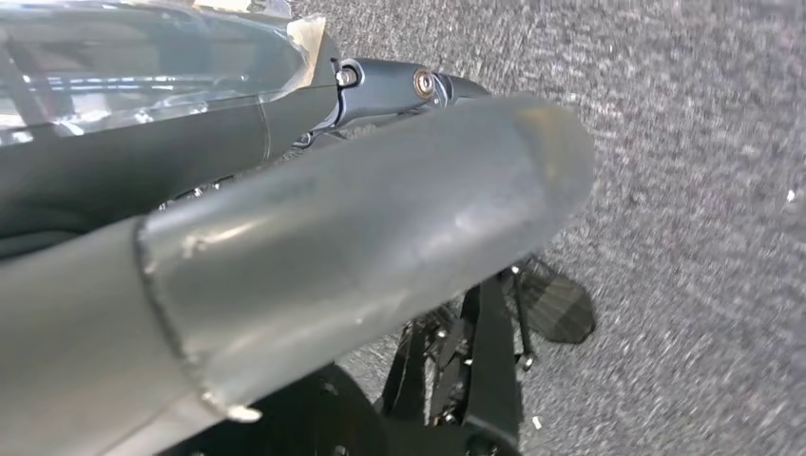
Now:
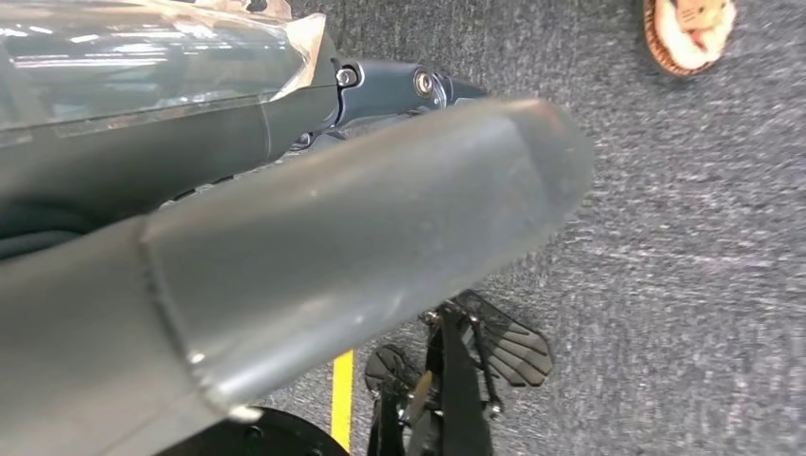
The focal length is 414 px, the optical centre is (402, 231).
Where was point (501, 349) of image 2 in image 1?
[542, 302]
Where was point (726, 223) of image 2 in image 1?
out of view
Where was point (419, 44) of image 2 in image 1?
out of view
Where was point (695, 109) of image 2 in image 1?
out of view
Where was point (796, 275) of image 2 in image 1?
out of view
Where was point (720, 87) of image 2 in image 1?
out of view
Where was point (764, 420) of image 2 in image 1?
out of view
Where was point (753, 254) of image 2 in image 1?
out of view
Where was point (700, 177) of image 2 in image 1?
out of view
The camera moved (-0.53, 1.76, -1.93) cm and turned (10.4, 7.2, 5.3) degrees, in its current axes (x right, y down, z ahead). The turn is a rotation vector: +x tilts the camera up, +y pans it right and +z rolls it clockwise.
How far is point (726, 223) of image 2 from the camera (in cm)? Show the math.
Match in image 1: out of view, so can't triangulate
Depth ≈ 50.0 cm
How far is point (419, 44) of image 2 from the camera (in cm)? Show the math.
Match in image 1: out of view, so can't triangulate
Depth ≈ 64.4 cm
